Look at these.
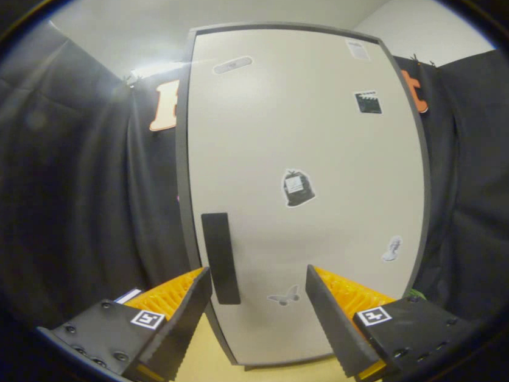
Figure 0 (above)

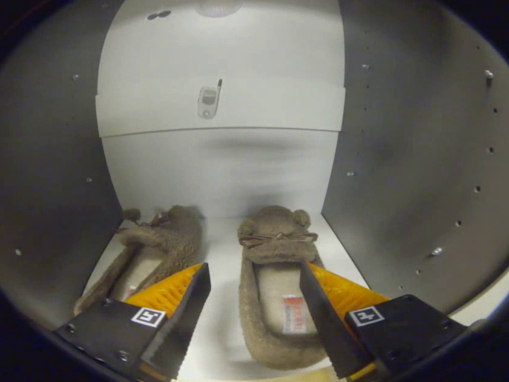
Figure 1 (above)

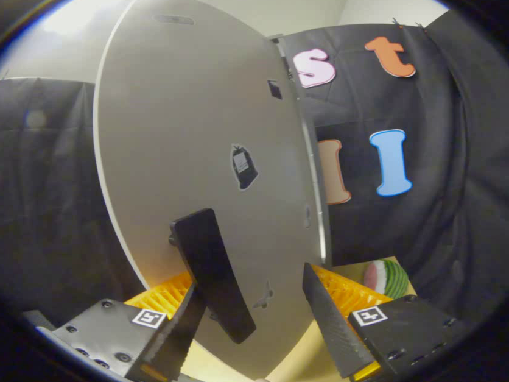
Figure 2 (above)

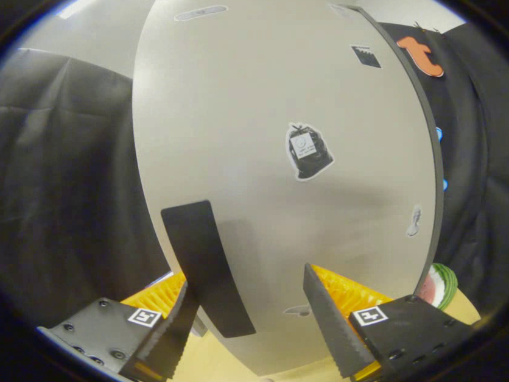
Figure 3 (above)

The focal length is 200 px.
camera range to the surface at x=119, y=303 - 6.6 centimetres
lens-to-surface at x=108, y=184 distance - 61.8 centimetres
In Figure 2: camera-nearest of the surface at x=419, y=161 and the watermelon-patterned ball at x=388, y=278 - the watermelon-patterned ball at x=388, y=278
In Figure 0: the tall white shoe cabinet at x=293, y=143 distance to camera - 22.7 centimetres
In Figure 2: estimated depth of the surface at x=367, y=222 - 75.3 centimetres
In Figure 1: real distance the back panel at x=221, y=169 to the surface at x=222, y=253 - 12.6 centimetres
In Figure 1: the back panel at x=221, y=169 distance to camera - 26.6 centimetres
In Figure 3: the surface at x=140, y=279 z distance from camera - 64.6 centimetres
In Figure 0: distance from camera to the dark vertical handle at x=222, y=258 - 23.0 centimetres
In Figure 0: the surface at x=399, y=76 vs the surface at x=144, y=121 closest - the surface at x=399, y=76
